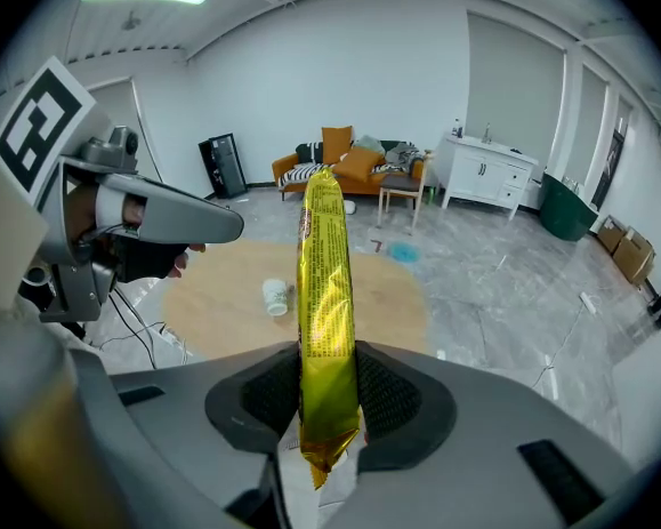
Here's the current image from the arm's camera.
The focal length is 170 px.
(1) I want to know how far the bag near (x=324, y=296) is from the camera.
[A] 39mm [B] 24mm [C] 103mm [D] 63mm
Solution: C
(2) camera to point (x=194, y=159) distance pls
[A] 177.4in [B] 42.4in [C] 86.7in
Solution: C
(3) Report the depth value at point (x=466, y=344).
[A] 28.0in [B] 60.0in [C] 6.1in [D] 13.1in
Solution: A
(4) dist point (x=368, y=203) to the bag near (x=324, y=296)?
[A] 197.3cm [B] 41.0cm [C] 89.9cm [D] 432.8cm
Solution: A
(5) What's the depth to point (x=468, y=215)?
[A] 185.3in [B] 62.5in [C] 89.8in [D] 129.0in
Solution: B
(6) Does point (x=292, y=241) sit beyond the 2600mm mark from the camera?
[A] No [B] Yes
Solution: A
